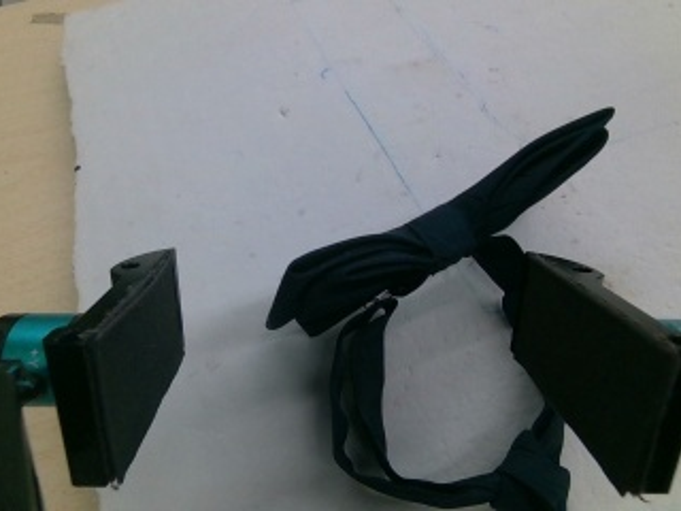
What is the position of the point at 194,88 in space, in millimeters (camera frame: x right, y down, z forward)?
(-70, -80, 216)

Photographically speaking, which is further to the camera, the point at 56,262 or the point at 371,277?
the point at 56,262

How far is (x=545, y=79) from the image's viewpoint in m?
0.220

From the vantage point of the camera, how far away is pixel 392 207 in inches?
7.04

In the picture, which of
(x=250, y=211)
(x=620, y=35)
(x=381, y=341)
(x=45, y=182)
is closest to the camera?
(x=381, y=341)

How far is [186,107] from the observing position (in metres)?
0.208

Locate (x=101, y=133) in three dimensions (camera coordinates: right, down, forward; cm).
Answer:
(-10.8, -5.5, 19.9)

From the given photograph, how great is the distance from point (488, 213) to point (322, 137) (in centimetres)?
8.5

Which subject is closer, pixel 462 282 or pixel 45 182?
pixel 462 282

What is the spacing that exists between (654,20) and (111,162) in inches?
10.79

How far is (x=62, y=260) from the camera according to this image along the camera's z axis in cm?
18.4

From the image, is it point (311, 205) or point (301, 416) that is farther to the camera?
point (311, 205)

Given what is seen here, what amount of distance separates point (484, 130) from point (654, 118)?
0.073 m

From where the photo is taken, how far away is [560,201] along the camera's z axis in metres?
0.182

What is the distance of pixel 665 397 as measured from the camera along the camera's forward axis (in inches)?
2.63

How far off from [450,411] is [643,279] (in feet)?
0.272

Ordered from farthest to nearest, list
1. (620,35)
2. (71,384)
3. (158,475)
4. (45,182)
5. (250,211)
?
1. (620,35)
2. (45,182)
3. (250,211)
4. (158,475)
5. (71,384)

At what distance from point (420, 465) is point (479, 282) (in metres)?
0.064

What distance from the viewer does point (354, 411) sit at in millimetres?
140

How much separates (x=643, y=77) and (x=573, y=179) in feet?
0.257

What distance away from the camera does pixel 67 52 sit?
0.233 meters

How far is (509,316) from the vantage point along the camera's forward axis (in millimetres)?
156

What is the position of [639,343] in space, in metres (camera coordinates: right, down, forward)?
(0.043, 0.013, 0.071)
